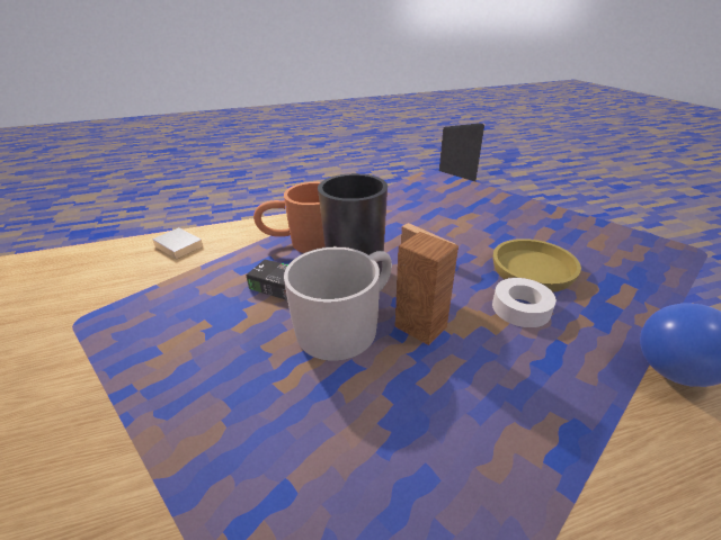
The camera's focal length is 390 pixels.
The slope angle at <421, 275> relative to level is 90 degrees.
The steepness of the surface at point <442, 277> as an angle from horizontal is 90 degrees.
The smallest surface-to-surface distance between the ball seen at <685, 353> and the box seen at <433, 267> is 160mm.
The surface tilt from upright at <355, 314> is 1 degree.
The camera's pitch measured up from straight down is 55 degrees.
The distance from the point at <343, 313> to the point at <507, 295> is 182mm.
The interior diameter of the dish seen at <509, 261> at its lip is 87mm.
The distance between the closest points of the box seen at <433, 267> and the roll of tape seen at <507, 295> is 58mm.
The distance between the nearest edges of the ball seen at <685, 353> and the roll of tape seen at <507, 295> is 72mm.
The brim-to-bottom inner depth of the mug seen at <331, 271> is 69mm.
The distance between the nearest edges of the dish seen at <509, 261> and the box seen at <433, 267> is 107mm.
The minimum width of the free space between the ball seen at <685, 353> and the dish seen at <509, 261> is 89mm.
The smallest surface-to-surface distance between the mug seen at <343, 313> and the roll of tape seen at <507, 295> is 110mm.
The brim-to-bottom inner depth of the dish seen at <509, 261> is 13mm.
